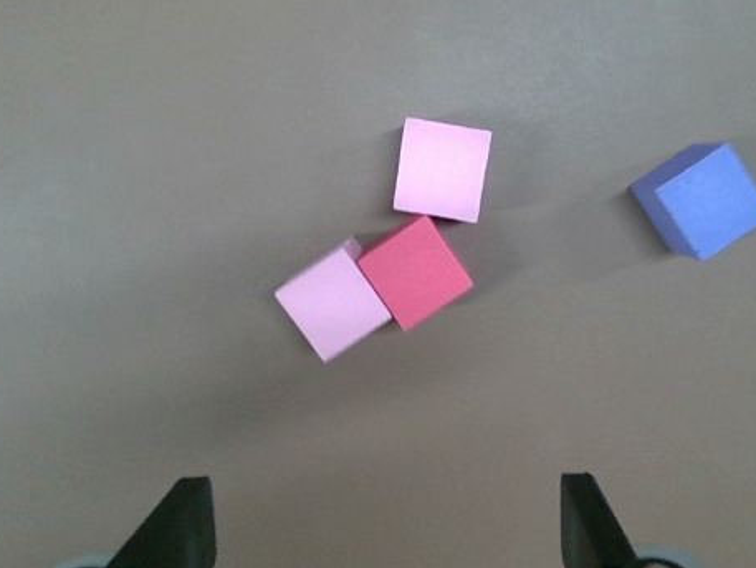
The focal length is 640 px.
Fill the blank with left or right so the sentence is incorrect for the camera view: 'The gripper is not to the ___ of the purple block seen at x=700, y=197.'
left

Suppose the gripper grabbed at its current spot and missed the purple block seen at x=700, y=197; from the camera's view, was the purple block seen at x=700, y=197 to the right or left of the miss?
right

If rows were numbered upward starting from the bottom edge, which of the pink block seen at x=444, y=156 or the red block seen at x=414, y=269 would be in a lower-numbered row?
the red block

